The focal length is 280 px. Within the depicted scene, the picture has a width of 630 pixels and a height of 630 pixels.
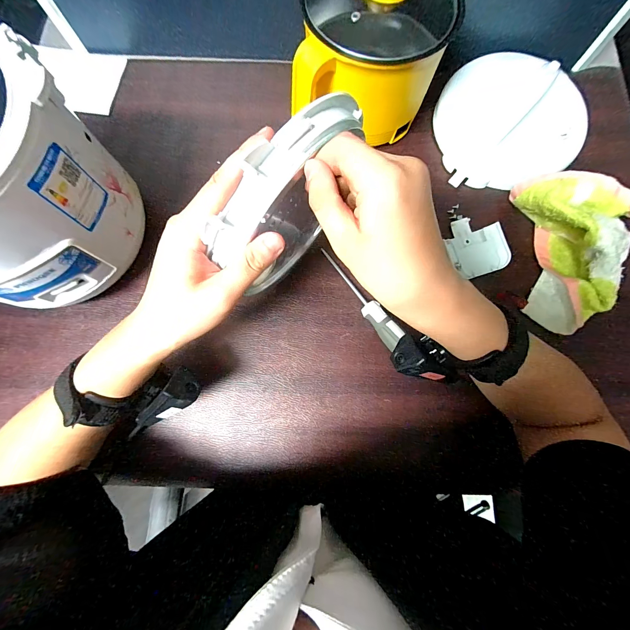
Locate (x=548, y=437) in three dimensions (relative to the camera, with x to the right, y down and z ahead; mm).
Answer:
(207, 108, 251)

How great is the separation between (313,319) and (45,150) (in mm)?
283

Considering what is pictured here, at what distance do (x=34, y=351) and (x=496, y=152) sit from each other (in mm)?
656

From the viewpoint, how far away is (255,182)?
16.7 cm

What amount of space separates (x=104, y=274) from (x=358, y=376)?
1.033ft

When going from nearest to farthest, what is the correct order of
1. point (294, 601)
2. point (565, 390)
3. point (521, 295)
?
point (294, 601) → point (565, 390) → point (521, 295)

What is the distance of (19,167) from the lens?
8.07 inches

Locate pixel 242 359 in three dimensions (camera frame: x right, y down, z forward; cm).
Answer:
(-8.9, 5.4, 34.7)

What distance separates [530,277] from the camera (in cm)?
36.5

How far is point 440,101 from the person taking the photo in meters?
0.407

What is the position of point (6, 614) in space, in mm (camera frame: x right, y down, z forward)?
(-207, 200, 189)

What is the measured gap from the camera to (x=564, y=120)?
1.279 feet

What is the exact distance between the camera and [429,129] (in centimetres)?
41.9

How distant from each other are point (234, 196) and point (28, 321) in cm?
35.3

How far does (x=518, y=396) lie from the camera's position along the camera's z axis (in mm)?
268

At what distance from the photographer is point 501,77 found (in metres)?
0.387

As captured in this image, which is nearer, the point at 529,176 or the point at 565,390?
the point at 565,390

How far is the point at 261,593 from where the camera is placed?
0.150 m

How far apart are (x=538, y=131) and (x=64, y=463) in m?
0.659

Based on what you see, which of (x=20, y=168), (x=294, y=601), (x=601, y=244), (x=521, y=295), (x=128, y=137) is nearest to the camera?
(x=294, y=601)

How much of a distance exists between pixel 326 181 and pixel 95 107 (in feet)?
1.512

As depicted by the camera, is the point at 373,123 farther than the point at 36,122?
Yes

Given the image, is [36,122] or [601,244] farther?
[601,244]
